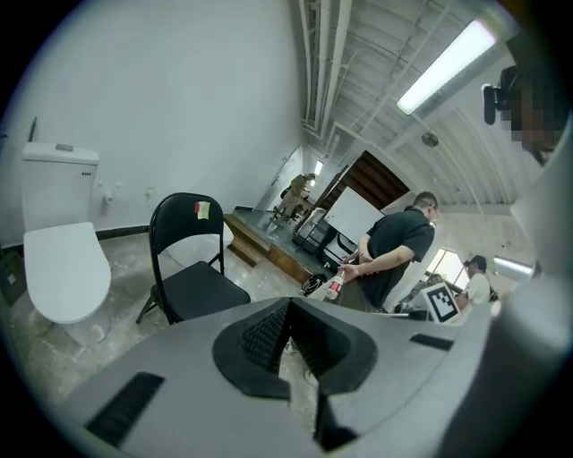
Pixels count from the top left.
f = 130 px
Prompt: depth of the chair at (189, 269)
(in meters)
Response: 0.63 meters

Prompt: how far between the chair at (189, 269) and the spot at (176, 271)
(in meters)
Response: 0.55 meters

Prompt: Give the depth of the spot at (242, 181) relative to the camera. (in meters)
Response: 2.07 meters

